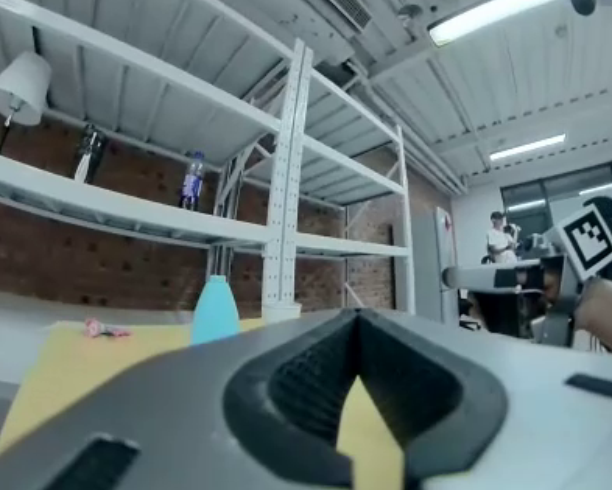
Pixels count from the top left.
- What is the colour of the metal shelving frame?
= White or light grey
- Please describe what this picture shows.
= The picture shows a close view of a dark gripper in an indoor workspace, with tall metal shelves against a brick wall and a person standing in the background.
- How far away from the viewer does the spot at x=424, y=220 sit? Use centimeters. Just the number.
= 218.4
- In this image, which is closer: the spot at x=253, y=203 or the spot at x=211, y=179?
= spot at x=211, y=179
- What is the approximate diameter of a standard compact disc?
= A standard compact disc is approximately 12 centimetres in diameter.
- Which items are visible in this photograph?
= The photograph shows a gripper, metal shelving, bottles, a lamp, a yellow surface, ceiling lights and a person in the background.
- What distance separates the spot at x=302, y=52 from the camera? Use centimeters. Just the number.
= 93.1
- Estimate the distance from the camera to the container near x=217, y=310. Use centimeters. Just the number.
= 36.2
